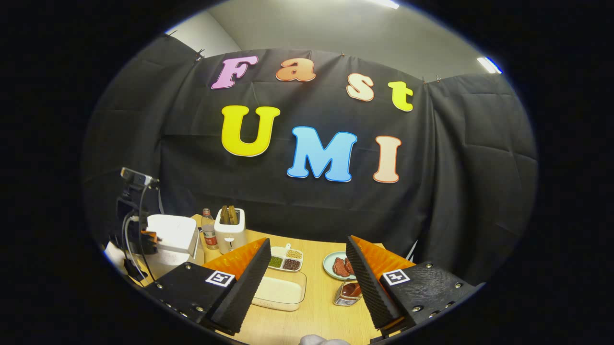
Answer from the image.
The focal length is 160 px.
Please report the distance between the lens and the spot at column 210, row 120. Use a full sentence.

The scene depth at the spot at column 210, row 120 is 71.8 centimetres.

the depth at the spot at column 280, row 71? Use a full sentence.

The distance from the camera to the spot at column 280, row 71 comes out to 71.4 centimetres.

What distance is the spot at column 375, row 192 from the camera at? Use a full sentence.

Looking through the camera, the spot at column 375, row 192 is about 80.0 centimetres away.

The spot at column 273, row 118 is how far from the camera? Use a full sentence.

The photo places the spot at column 273, row 118 at a depth of 73.7 centimetres.

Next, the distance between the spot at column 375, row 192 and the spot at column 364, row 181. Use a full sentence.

The spot at column 375, row 192 and the spot at column 364, row 181 sit about 10.1 centimetres from each other.

